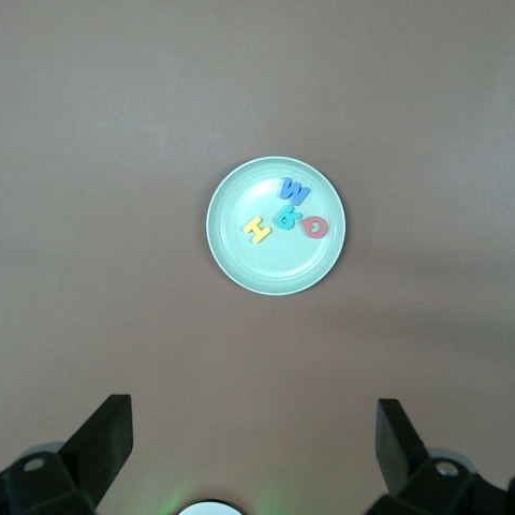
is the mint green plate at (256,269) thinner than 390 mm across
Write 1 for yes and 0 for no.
1

